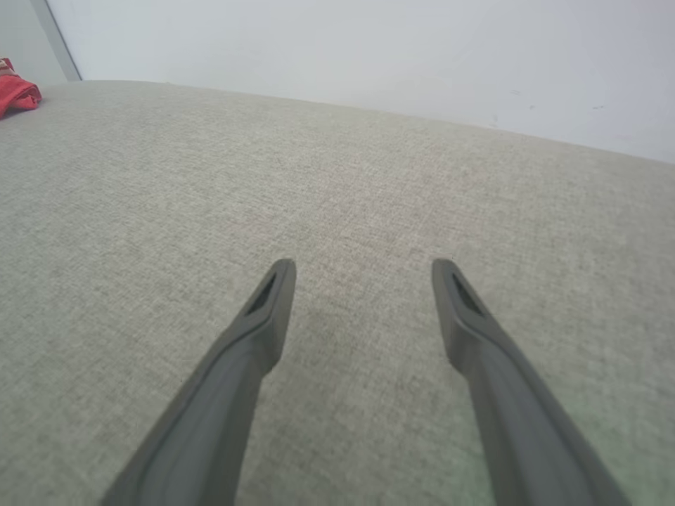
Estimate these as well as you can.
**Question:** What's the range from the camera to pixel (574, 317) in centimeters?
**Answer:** 10.5 centimetres

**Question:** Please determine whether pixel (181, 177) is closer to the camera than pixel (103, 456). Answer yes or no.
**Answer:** no

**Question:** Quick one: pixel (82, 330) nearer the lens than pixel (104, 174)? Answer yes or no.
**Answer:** yes

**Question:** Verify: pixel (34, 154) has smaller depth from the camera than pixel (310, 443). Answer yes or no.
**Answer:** no

